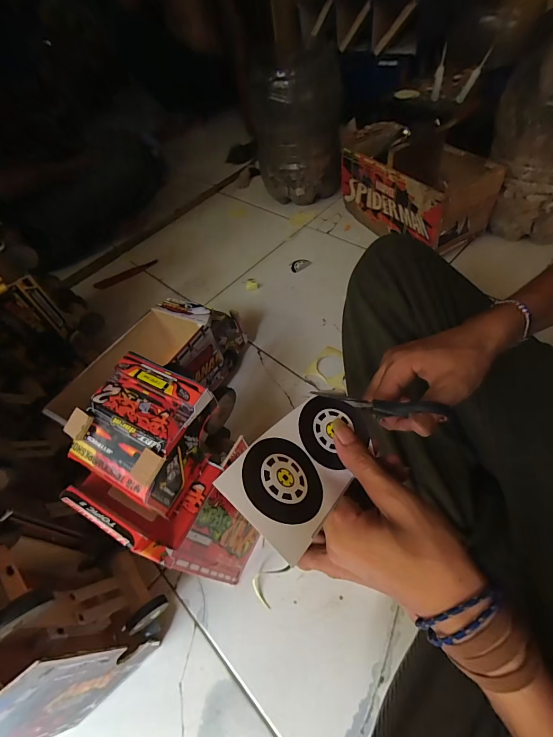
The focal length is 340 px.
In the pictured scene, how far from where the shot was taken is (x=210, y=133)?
1.168 m

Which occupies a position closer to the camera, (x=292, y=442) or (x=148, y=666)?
(x=292, y=442)

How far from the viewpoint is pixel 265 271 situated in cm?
87.8

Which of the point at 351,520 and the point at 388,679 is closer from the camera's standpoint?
the point at 351,520

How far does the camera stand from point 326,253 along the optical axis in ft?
2.951

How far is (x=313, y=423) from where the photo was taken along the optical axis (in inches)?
10.51

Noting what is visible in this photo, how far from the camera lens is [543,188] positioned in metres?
0.677

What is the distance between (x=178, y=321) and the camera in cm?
60.0

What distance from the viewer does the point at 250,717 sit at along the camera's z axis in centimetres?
41.6

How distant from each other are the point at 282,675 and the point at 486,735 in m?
0.279

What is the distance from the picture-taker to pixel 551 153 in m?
0.624

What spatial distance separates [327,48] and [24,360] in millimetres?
1229

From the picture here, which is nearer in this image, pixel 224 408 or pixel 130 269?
pixel 224 408

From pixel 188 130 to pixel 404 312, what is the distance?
1.112 m

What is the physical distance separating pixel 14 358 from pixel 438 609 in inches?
29.07

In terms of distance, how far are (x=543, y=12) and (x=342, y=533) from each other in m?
1.568

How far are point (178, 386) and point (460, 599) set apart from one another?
0.245 m

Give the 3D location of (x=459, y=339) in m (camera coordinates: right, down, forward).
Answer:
(0.164, -0.026, 0.308)

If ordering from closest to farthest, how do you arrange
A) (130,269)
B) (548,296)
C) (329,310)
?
(548,296) → (329,310) → (130,269)

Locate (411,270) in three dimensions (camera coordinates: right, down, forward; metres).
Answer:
(0.186, -0.135, 0.471)

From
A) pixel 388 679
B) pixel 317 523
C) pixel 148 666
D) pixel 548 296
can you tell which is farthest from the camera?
pixel 148 666

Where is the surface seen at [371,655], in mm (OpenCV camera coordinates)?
(120, 363, 434)

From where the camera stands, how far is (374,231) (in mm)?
893
